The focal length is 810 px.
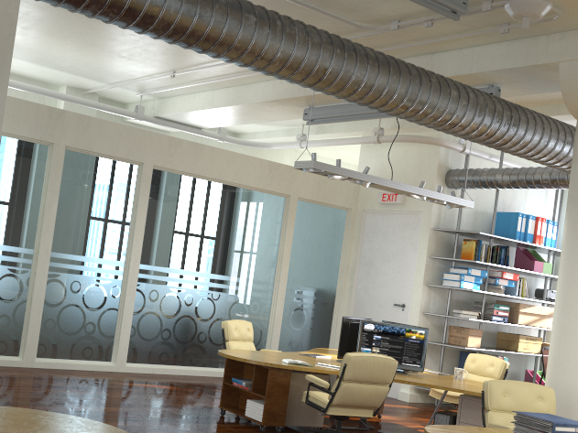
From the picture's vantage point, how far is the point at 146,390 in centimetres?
1009

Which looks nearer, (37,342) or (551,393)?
(551,393)

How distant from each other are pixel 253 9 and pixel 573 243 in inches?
164

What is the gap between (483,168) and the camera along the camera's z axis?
44.0 feet

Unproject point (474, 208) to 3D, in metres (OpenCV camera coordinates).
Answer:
(3.01, -0.13, 14.35)

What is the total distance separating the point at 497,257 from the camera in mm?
13979

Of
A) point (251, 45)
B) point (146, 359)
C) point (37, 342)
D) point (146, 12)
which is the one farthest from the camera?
point (146, 359)

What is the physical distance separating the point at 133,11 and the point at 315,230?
857cm

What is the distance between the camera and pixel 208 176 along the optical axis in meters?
12.4

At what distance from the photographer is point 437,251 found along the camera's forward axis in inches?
540

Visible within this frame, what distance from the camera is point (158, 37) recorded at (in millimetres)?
6231

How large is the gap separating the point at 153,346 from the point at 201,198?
2.36 metres

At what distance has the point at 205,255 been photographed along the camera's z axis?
41.0ft

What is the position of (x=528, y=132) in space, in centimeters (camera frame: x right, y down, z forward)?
(246, -88, 925)

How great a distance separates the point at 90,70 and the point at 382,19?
5210mm

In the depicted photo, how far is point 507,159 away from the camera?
14391mm

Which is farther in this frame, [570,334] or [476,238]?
[476,238]

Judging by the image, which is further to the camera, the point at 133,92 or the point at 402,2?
the point at 133,92

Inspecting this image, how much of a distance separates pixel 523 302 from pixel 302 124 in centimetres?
502

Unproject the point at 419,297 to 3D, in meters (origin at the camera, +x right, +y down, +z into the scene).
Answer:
(2.02, 1.28, 13.49)

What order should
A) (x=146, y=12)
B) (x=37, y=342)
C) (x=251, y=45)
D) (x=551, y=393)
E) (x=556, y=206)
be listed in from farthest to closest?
(x=556, y=206) → (x=37, y=342) → (x=551, y=393) → (x=251, y=45) → (x=146, y=12)

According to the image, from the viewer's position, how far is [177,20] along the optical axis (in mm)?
6105

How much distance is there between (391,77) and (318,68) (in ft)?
2.90
